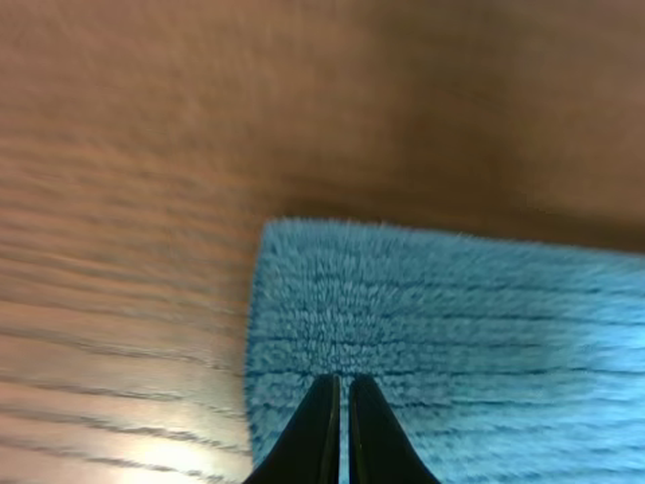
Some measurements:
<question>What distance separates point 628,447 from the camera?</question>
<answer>It's 5.3 inches away.</answer>
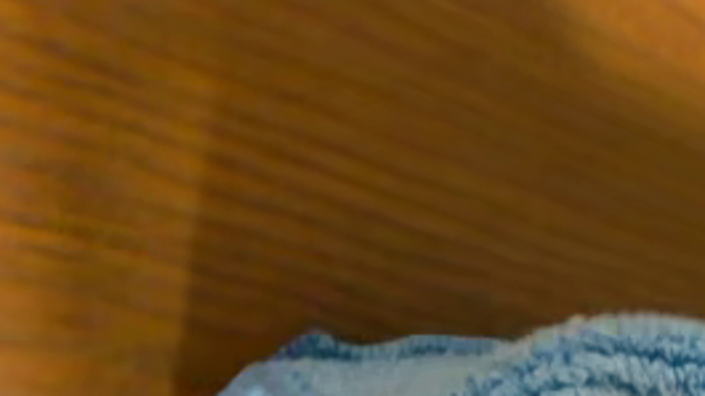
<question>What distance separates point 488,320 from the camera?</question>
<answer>It's 8.1 inches away.</answer>
